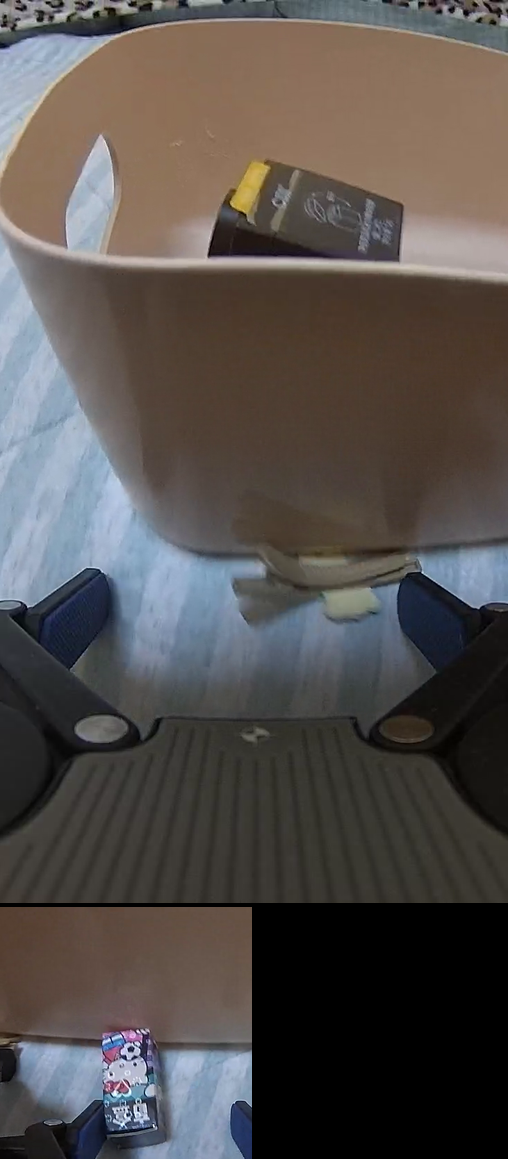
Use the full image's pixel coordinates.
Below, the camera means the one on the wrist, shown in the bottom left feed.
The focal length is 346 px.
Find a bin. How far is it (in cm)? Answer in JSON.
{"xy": [129, 963], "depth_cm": 12.8}
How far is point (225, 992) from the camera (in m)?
0.141
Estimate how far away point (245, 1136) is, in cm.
11.9
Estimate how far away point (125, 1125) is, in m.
0.139
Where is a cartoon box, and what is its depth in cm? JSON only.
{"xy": [132, 1088], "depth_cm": 14.8}
